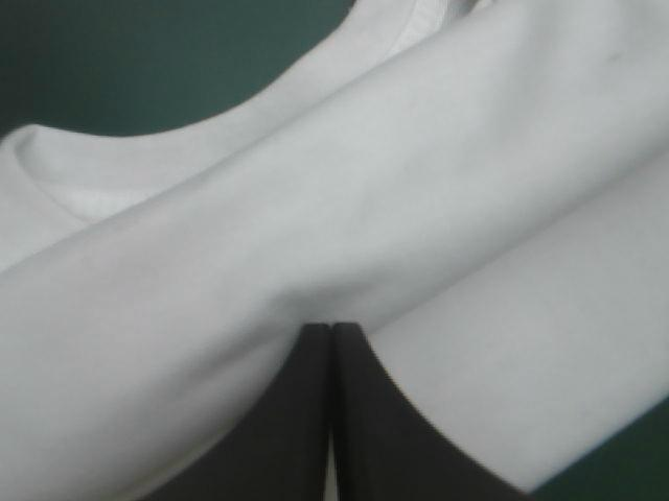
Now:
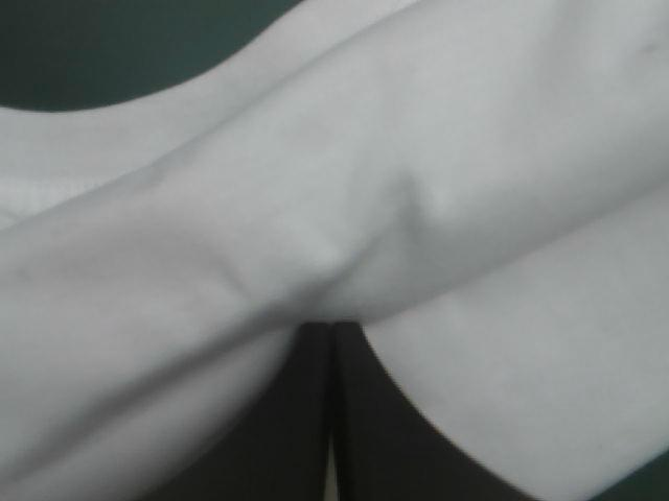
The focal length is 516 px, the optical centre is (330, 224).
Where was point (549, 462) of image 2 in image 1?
[537, 425]
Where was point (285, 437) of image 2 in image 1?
on the gripper
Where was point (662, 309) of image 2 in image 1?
[631, 294]
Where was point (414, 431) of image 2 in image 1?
on the gripper
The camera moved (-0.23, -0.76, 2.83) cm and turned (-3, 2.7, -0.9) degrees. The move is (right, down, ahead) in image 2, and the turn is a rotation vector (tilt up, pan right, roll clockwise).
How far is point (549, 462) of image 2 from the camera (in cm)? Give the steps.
In image 1: (537, 425)
Lens distortion: small
Without the rotation = (537, 425) rotated by (3, -2.7, 0.9) degrees = (503, 394)
Disparity in y = 394 - 462 = -68 px
Pixels from centre = 394 - 224 = 170 px
Depth = (focal length * move down - pixels from centre * move ahead) / disparity = (516 * (-0.76) - 170 * 2.83) / (-68) = (-392.16 - 481.1) / (-68) = -873.26 / (-68) = 12.8 cm
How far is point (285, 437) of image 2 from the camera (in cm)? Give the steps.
In image 1: it moves with the camera, so can't triangulate
Depth ≈ 7.3 cm
